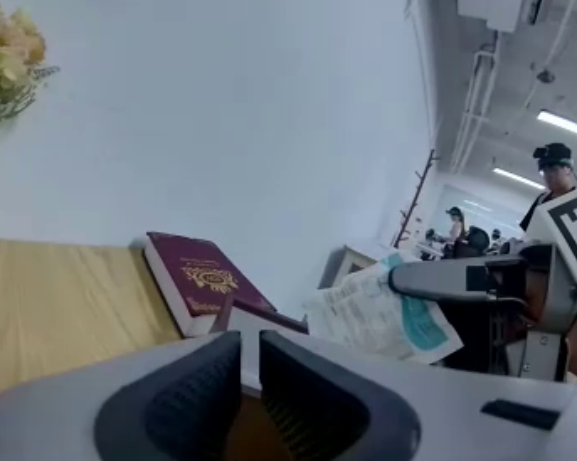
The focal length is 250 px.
(1) What's the depth to the spot at pixel column 46, row 88 in centimeters? Tell me briefly.
Solution: It's roughly 20.6 cm from the lens.
(2) How much further away from here is the spot at pixel column 468, row 98 than the wrapper seen at column 391, row 313 in centimeters? Tell me briefly.
Solution: Around 241.0 cm deeper.
(3) the spot at pixel column 357, row 49 or the spot at pixel column 195, row 84 nearer to camera
Tell me briefly.
Solution: The spot at pixel column 195, row 84 is closer.
(4) What's the camera depth reading for the spot at pixel column 384, row 189 in centimeters? Tell me briefly.
Solution: The spot at pixel column 384, row 189 sits about 167.4 cm away.
(5) How far is the spot at pixel column 357, row 253 from me, looking through this camera in centimeters? Tell me briefly.
Solution: The depth is 132.2 cm.
(6) If I'm looking through this camera, how far away is the spot at pixel column 322, row 249 in centimeters? Tell me briefly.
Solution: 116.6 cm from the camera.
(7) Using depth, how far is the wrapper seen at column 391, row 313 from the spot at pixel column 357, row 49 in centimeters? Tell me briefly.
Solution: Straight line: 91.6 cm.
(8) For the log: distance between the spot at pixel column 46, row 88 and the spot at pixel column 384, row 189 in centimeters? Tell me briefly.
Solution: About 175.1 cm apart.
